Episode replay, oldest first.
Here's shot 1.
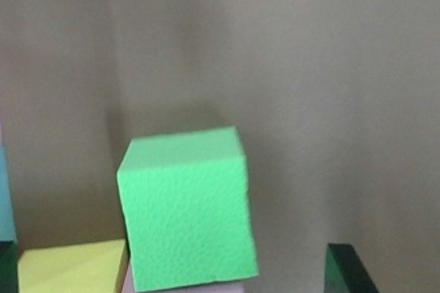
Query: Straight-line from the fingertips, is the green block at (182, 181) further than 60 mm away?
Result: yep
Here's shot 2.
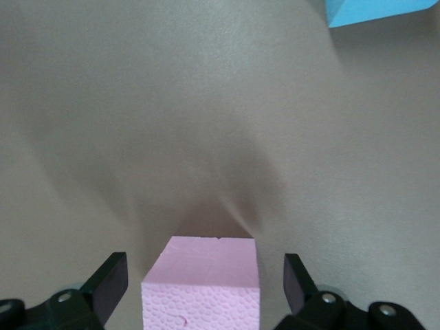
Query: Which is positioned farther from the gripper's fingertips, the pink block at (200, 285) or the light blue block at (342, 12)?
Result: the light blue block
